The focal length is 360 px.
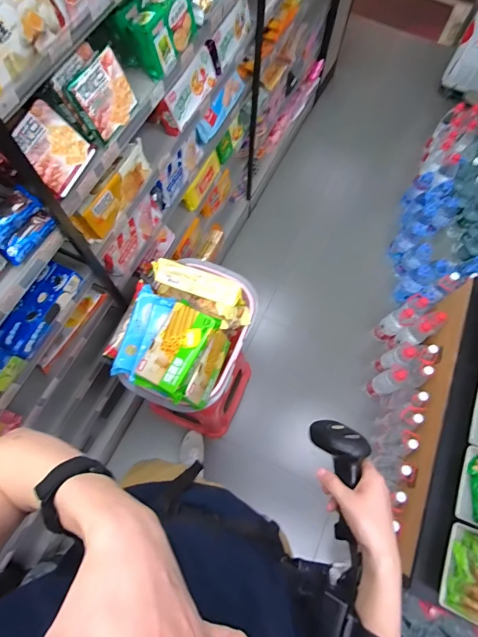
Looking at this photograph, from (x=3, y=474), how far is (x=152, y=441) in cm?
124.3

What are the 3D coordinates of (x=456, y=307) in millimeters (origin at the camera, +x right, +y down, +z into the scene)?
(891, -46, 1491)

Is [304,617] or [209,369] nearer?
[304,617]

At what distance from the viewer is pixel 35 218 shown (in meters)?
0.662

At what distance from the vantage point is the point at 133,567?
247 millimetres

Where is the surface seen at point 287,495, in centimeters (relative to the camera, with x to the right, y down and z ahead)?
(26.8, 97.9, 201.2)

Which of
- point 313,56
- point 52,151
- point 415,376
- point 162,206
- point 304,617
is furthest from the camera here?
point 313,56

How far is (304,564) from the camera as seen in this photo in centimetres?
55.5

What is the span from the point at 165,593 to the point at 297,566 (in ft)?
1.284

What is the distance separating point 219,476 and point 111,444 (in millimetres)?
865

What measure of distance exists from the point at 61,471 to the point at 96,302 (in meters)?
0.679

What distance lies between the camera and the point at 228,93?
3.891 ft

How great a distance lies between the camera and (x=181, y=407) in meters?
0.926

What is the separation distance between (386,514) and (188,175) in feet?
3.359

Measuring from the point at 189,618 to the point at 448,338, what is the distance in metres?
1.487

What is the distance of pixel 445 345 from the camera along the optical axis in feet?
4.727

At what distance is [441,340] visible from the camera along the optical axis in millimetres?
1479

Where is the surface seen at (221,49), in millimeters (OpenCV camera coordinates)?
(-48, -757, 1021)

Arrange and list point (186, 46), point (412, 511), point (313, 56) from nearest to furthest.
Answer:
1. point (186, 46)
2. point (412, 511)
3. point (313, 56)

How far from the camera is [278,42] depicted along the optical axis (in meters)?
1.343

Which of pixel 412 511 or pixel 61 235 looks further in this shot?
pixel 412 511

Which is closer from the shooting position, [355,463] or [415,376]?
[355,463]

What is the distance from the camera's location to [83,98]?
0.657 metres
